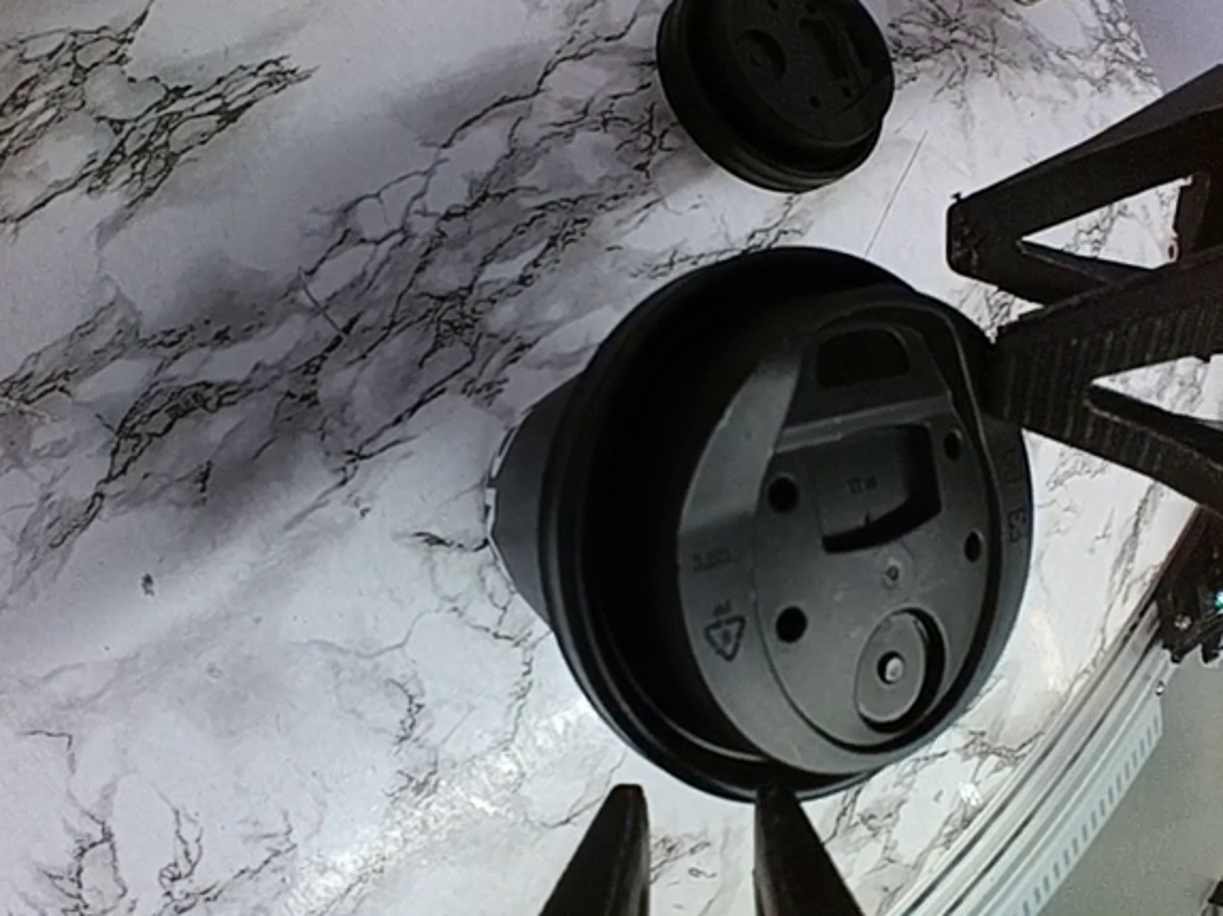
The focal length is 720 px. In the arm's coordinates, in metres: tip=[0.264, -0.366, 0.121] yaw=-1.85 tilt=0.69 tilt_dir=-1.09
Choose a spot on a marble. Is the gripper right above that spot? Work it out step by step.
Marble: at (333, 201)
Spot straight below the gripper: (496, 641)
Gap right in the image ~ -0.046 m
Gap up in the image ~ 0.121 m
Image right, in the arm's axes = (cos(yaw), sin(yaw)) = (cos(-1.85), sin(-1.85)) = (-0.276, -0.961)
Image up, in the arm's axes = (-sin(yaw), cos(yaw)) = (0.961, -0.276)
Move = gap right * image right + gap up * image up = -0.046 * (-0.276, -0.961) + 0.121 * (0.961, -0.276) = (0.129, 0.011) m
New position = tip + move = (0.264, -0.366) + (0.129, 0.011) = (0.393, -0.355) m
Length of the move = sqrt(0.129**2 + 0.011**2) = 0.129 m
Lined up (within 0.02 m)? 0.129 >= 0.02, so no
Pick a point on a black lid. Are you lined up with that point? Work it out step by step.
Black lid: at (774, 60)
Spot straight below the gripper: (496, 641)
Gap right in the image ~ 0.084 m
Gap up in the image ~ 0.181 m
Image right, in the arm's axes = (cos(yaw), sin(yaw)) = (cos(-1.85), sin(-1.85)) = (-0.276, -0.961)
Image up, in the arm's axes = (-sin(yaw), cos(yaw)) = (0.961, -0.276)
Move = gap right * image right + gap up * image up = 0.084 * (-0.276, -0.961) + 0.181 * (0.961, -0.276) = (0.151, -0.131) m
New position = tip + move = (0.264, -0.366) + (0.151, -0.131) = (0.415, -0.497) m
Length of the move = sqrt(0.151**2 + (-0.131)**2) = 0.200 m
Lined up (within 0.02 m)? 0.200 >= 0.02, so no
